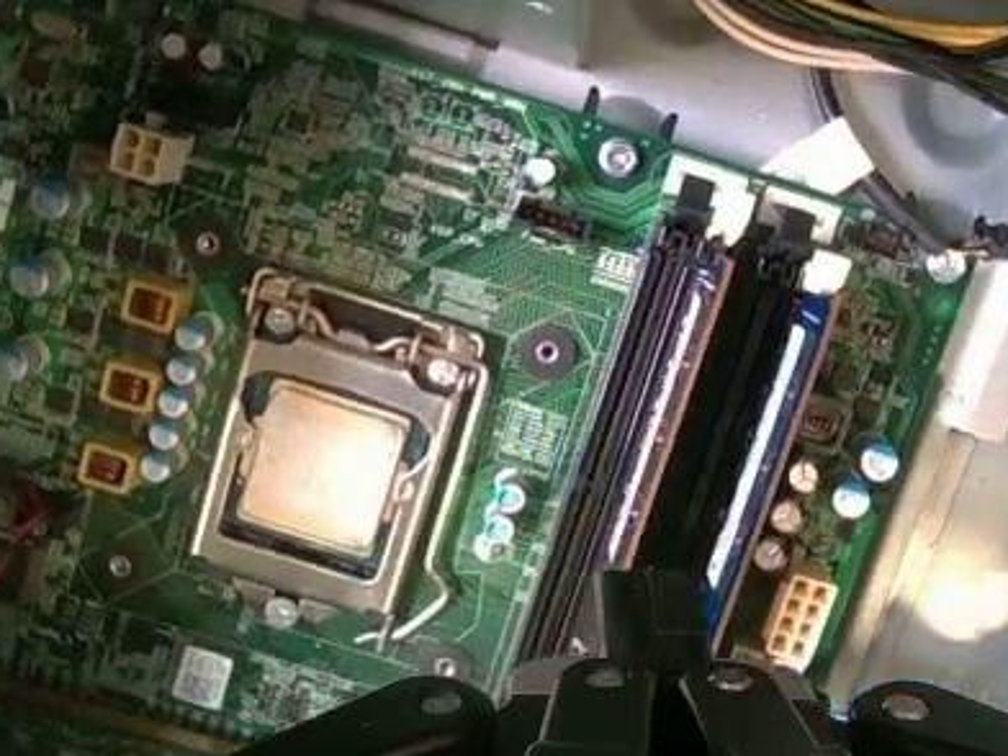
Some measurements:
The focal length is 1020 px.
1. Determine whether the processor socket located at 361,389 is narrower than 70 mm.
Yep
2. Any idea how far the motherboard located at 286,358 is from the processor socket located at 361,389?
Around 17 mm
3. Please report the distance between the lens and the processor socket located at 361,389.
Around 211 mm
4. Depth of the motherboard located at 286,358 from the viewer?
Around 211 mm
